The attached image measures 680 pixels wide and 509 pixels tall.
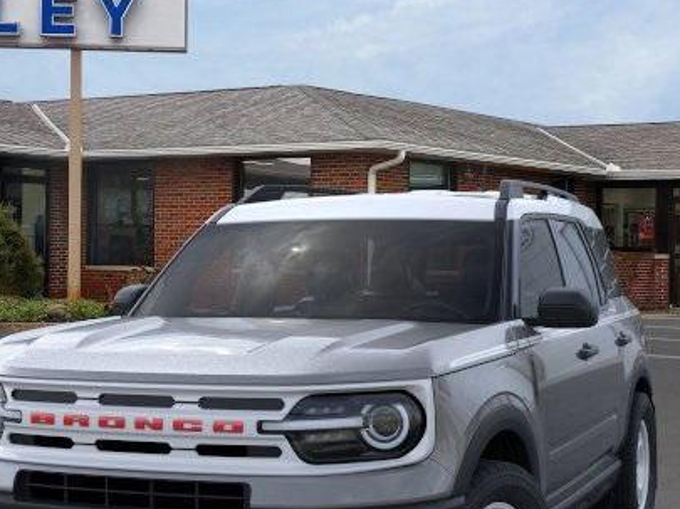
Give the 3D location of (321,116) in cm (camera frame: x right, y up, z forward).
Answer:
(-39, 290, 2749)

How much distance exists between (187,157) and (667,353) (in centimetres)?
1261

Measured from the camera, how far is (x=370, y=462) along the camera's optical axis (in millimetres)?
4137

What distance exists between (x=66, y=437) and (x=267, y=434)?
28.4 inches

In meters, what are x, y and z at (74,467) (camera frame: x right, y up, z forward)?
(-0.87, -0.70, 4.27)

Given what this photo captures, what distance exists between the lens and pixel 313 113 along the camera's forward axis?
2793 centimetres

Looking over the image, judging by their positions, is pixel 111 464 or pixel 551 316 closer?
pixel 111 464

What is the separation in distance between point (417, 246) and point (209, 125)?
23.4 metres

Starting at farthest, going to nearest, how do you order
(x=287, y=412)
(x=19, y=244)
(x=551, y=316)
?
(x=19, y=244)
(x=551, y=316)
(x=287, y=412)

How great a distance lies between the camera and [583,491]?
581cm

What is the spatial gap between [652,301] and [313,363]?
25476mm

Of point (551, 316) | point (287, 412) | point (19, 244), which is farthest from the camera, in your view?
point (19, 244)

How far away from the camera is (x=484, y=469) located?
4576mm

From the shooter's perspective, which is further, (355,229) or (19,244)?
(19,244)

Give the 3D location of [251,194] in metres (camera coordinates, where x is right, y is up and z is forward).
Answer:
(-0.43, 0.29, 6.36)

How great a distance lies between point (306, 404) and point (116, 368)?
66 centimetres

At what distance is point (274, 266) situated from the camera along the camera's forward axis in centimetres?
575

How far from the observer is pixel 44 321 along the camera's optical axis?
69.5ft

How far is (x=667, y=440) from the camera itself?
10.2 m

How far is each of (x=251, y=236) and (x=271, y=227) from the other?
0.33 feet

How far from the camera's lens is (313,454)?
4.12m

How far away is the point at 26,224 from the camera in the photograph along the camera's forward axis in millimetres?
29041
